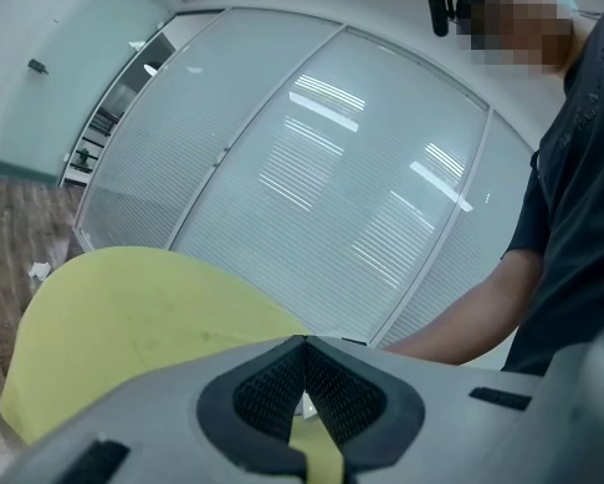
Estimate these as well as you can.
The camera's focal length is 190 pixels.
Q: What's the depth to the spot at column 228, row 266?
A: around 84.9 cm
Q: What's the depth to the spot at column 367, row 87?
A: around 81.5 cm
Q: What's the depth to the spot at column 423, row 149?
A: around 78.3 cm
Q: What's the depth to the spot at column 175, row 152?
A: around 87.8 cm
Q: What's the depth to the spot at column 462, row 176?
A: around 76.0 cm
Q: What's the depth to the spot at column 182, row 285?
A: around 46.9 cm
